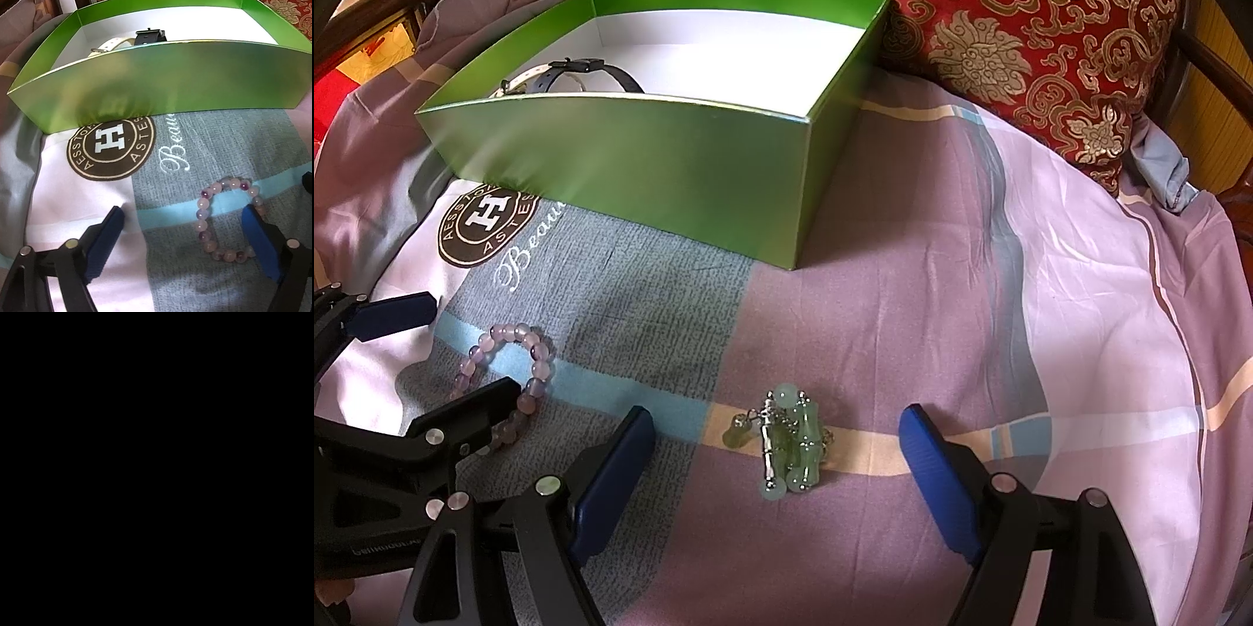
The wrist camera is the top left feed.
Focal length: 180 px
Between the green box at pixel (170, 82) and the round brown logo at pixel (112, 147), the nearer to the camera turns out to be the green box.
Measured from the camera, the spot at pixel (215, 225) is 109mm away.
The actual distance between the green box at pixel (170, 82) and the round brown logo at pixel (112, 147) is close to 71mm.
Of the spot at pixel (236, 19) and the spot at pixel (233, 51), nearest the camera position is the spot at pixel (233, 51).
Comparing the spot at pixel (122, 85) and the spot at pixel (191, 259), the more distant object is the spot at pixel (122, 85).
